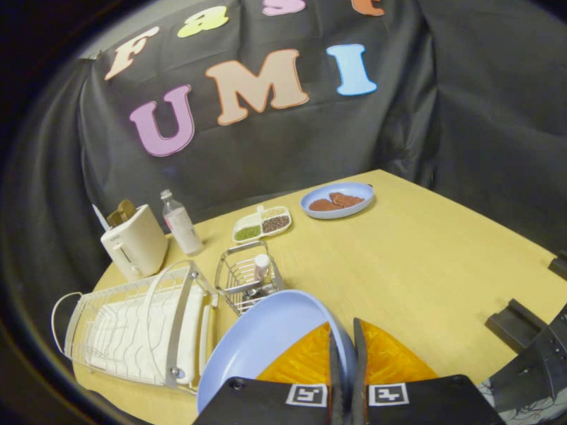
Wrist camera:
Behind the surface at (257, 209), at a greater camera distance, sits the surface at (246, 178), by 17.9 cm.
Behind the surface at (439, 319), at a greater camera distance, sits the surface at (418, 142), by 65.9 cm.
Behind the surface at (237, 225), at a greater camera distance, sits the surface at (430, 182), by 28.4 cm.
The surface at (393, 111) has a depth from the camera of 84.7 cm.
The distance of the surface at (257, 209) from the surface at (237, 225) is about 10.8 cm.
